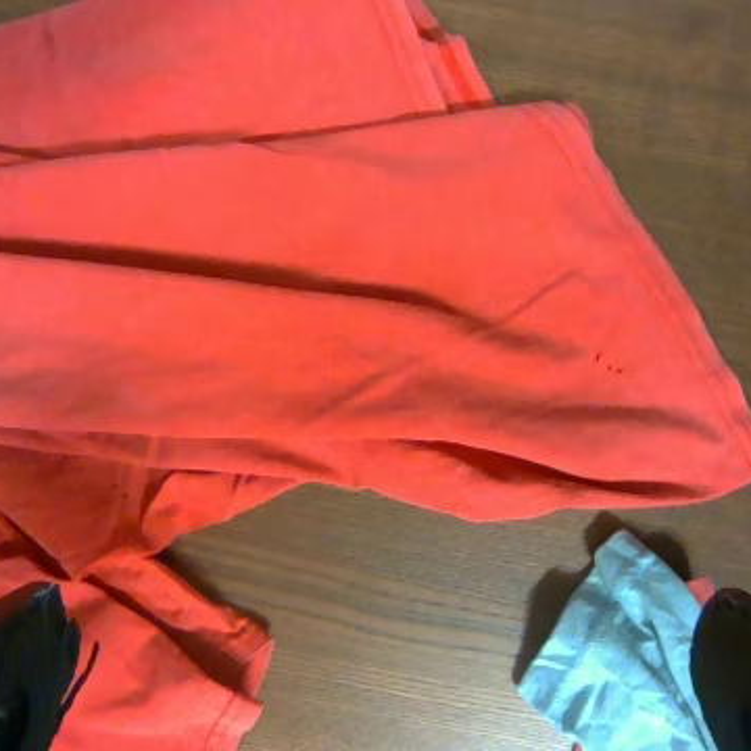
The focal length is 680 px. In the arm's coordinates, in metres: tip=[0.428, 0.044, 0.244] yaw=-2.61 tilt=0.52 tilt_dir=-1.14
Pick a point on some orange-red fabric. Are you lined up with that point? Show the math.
Orange-red fabric: at (167, 263)
Spot straight below the gripper: (356, 487)
Offset right in the picture ~ -0.100 m
Offset up in the picture ~ 0.114 m
Picture right, in the arm's axes = (cos(yaw), sin(yaw)) = (cos(-2.61), sin(-2.61)) = (-0.862, -0.507)
Picture up, in the arm's axes = (-sin(yaw), cos(yaw)) = (0.507, -0.862)
Move = offset right * picture right + offset up * picture up = -0.100 * (-0.862, -0.507) + 0.114 * (0.507, -0.862) = (0.144, -0.048) m
New position = tip + move = (0.428, 0.044) + (0.144, -0.048) = (0.572, -0.004) m
Length of the move = sqrt(0.144**2 + (-0.048)**2) = 0.152 m
Lined up (within 0.02 m)? 0.152 >= 0.02, so no
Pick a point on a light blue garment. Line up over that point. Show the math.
Light blue garment: at (608, 685)
Spot straight below the gripper: (356, 487)
Offset right in the picture ~ 0.119 m
Offset up in the picture ~ -0.091 m
Picture right, in the arm's axes = (cos(yaw), sin(yaw)) = (cos(-2.61), sin(-2.61)) = (-0.862, -0.507)
Picture up, in the arm's axes = (-sin(yaw), cos(yaw)) = (0.507, -0.862)
Move = offset right * picture right + offset up * picture up = 0.119 * (-0.862, -0.507) + (-0.091) * (0.507, -0.862) = (-0.149, 0.018) m
New position = tip + move = (0.428, 0.044) + (-0.149, 0.018) = (0.279, 0.062) m
Length of the move = sqrt((-0.149)**2 + 0.018**2) = 0.150 m
Lined up already (within 0.02 m)? 0.150 >= 0.02, so no
